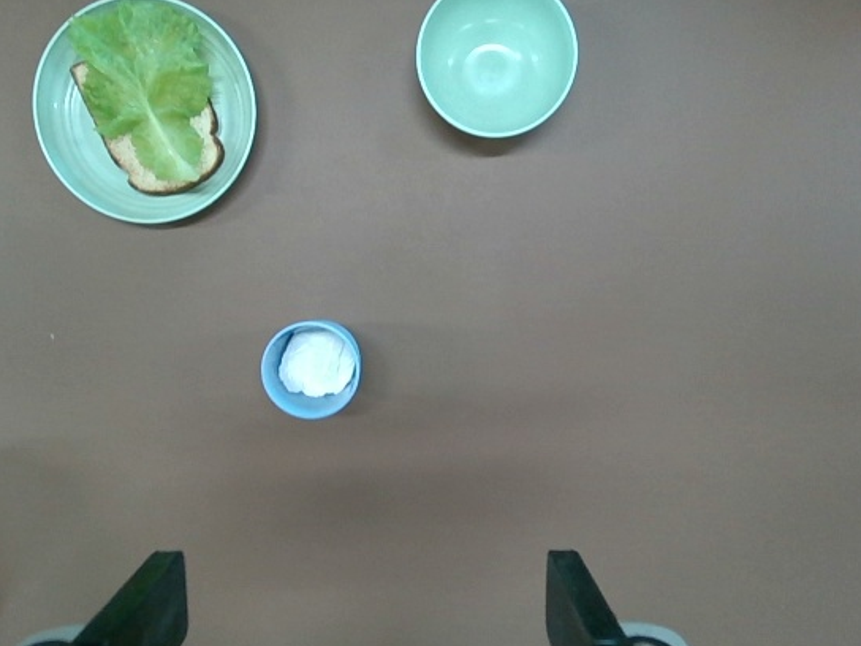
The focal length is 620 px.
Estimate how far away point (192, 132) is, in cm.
54.5
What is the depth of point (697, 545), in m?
0.61
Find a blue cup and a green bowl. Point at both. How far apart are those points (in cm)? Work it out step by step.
Blue cup: at (295, 404), depth ≈ 54.2 cm
Green bowl: at (499, 41), depth ≈ 54.6 cm
Offset across the image ≈ 37.1 cm
Depth offset = 54.6 − 54.2 = 0.4 cm
Straight-line distance = √(offset across the image² + depth offset²) = √(37.1² + 0.4²) = 37.1 cm
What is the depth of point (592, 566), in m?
0.61
